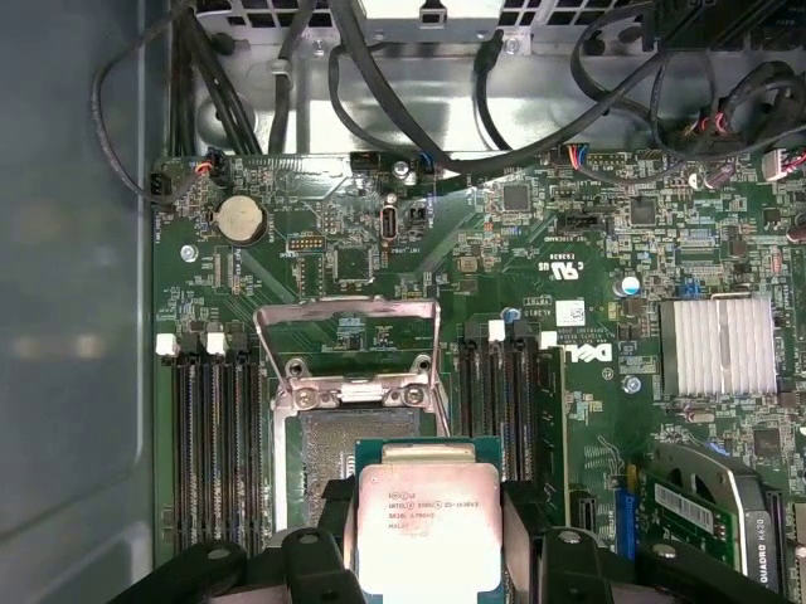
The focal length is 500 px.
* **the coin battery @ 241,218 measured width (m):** 0.023
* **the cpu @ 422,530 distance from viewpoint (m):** 0.143
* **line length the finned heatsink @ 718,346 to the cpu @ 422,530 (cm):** 15.8
